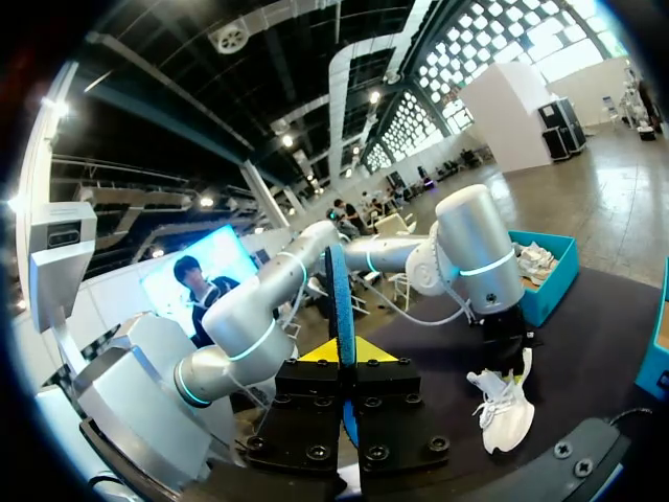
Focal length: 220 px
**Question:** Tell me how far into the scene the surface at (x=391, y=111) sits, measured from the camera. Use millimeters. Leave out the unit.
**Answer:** 7153

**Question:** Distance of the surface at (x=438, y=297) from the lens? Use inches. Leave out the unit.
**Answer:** 38.2

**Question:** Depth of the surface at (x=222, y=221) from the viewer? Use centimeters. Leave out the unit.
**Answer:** 664.8

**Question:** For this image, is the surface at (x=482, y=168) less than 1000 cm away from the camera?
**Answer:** Yep

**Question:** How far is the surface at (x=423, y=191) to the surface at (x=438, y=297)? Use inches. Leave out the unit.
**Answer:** 301.7

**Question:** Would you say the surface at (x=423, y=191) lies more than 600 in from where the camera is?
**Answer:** Nope

